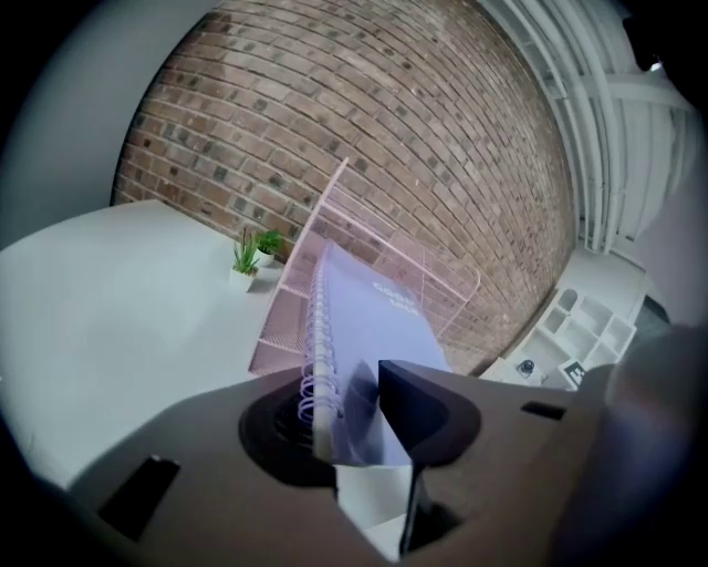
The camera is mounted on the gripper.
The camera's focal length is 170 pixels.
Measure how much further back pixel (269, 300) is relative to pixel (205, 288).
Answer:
0.086 m.
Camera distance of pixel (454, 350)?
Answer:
1.133 m.
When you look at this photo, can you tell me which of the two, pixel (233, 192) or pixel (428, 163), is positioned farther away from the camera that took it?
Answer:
Pixel (428, 163).
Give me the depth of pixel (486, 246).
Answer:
0.721 m.
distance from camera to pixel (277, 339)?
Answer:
0.178 m.
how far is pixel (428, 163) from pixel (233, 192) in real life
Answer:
0.642 m.
